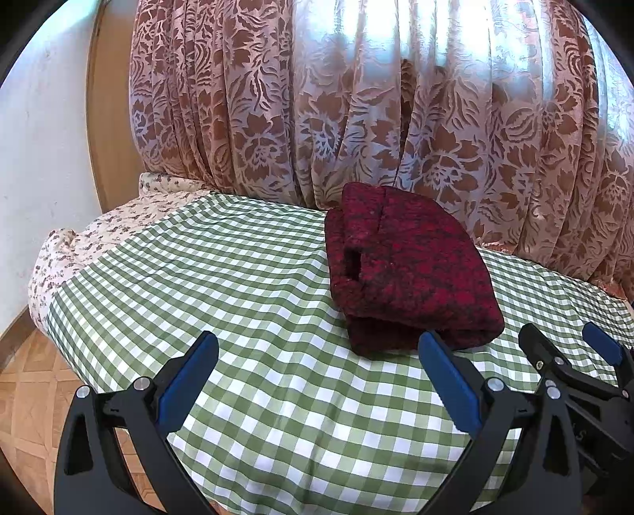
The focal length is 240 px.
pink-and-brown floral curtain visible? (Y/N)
Y
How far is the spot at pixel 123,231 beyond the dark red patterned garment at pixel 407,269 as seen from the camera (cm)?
It's 28.5 cm farther away.
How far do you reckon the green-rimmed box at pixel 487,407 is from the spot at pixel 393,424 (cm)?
The camera can't see the green-rimmed box from here.
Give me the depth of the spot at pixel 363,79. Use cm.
It's 35.8 cm away.
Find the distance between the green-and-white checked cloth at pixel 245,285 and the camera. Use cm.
35.4 cm from the camera.
